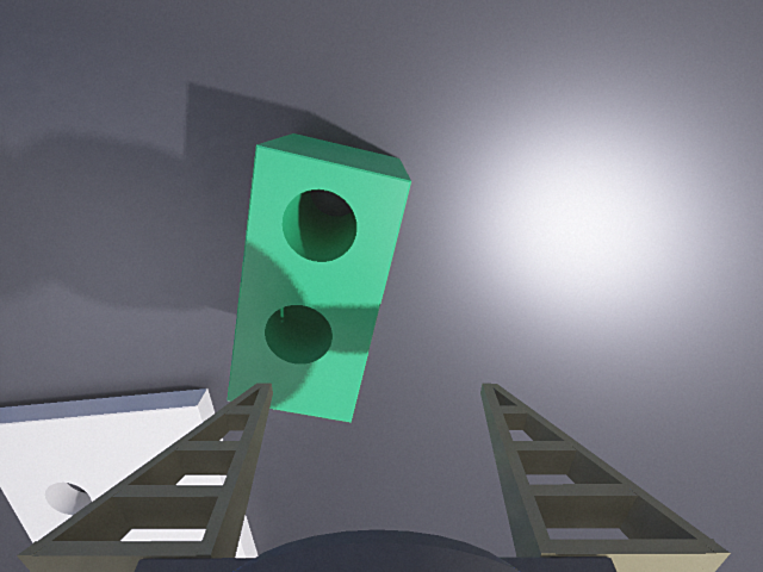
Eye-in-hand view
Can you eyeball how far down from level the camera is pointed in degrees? 68
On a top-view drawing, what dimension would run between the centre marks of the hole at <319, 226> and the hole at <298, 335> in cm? 4
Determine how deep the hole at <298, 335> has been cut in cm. 3
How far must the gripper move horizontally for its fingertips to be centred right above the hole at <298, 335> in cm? 3
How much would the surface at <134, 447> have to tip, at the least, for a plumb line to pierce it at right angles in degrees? 0
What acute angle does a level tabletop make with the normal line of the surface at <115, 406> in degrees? 0
